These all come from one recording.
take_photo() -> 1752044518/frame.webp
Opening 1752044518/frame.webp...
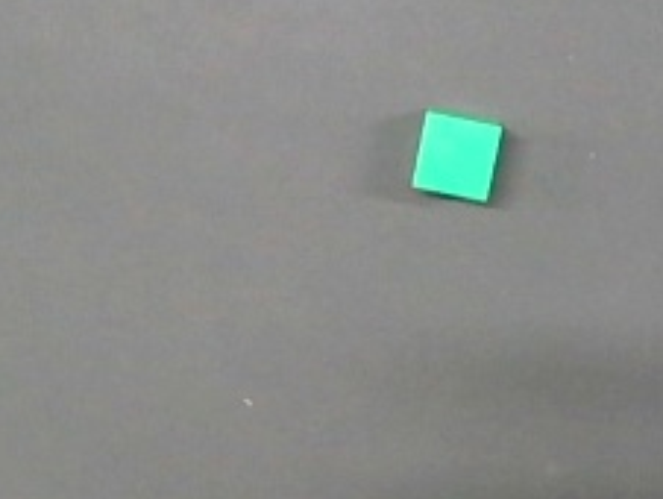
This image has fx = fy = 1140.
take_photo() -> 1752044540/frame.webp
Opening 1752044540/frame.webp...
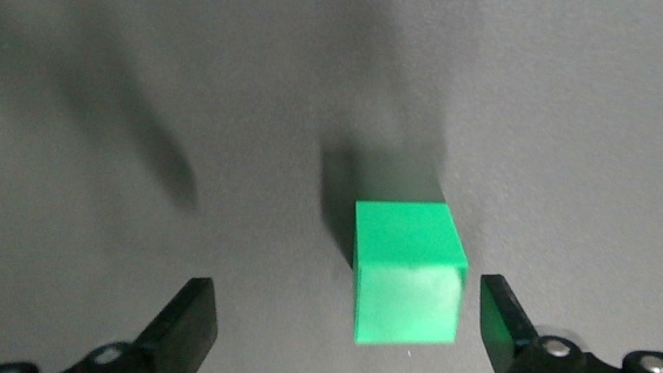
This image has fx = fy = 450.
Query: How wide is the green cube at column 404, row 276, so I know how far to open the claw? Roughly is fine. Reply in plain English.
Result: Close to 35 mm.
